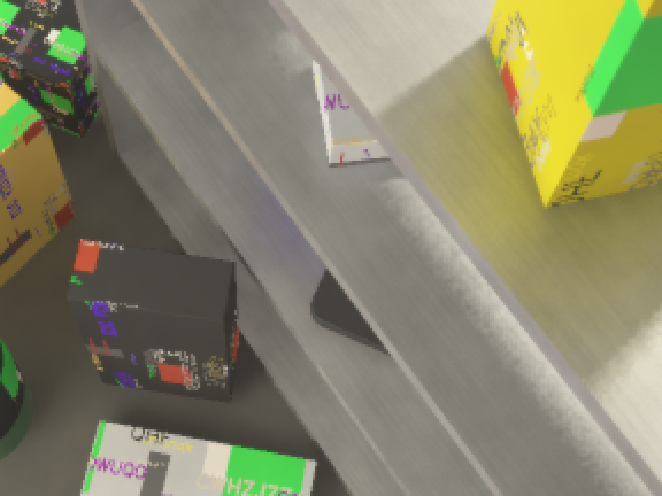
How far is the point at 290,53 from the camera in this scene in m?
0.61

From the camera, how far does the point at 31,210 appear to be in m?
0.87

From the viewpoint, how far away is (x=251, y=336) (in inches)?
35.40

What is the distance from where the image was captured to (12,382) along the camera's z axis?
81.1 cm

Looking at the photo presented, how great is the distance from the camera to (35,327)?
90.7cm

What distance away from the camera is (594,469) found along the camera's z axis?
54.9 centimetres
